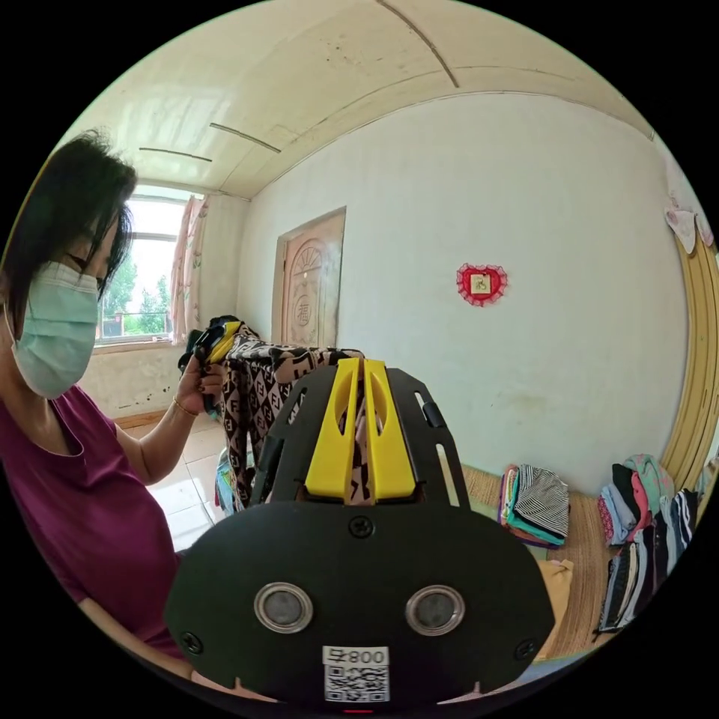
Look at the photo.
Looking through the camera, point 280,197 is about 2.13 meters away.
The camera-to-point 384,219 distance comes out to 1.34 meters.
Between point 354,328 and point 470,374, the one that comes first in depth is point 470,374.
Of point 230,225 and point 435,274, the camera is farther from point 230,225.
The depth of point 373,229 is 1.41 meters.
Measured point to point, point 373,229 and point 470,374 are 1.24 meters apart.
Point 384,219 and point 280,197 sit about 1.86 meters from each other.
